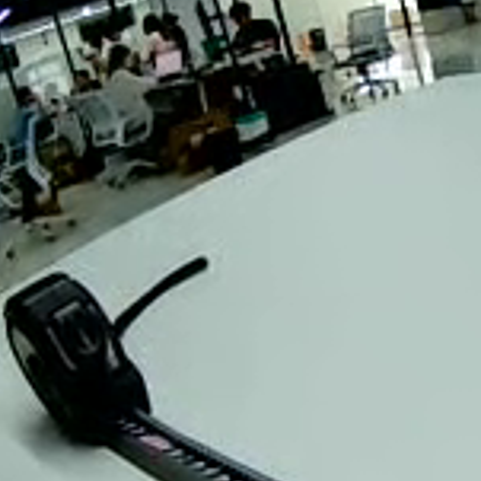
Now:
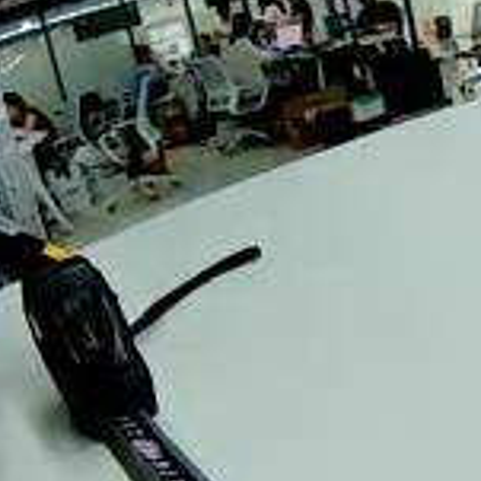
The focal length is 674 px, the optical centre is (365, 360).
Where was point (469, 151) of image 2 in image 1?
[380, 150]
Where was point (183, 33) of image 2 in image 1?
[61, 71]
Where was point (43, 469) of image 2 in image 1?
[44, 479]
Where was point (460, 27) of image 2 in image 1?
[335, 37]
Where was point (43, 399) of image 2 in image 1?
[25, 418]
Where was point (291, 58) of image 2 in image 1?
[172, 86]
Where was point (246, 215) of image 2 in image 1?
[183, 230]
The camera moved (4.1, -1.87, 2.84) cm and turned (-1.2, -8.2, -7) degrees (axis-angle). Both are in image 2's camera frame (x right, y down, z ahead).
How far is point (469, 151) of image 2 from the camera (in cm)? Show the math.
In image 1: (380, 150)
Lens distortion: too large to triangulate
Depth by eye ≈ 71.5 cm
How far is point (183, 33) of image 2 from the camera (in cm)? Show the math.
In image 1: (61, 71)
Lens distortion: too large to triangulate
Depth by eye ≈ 535.7 cm
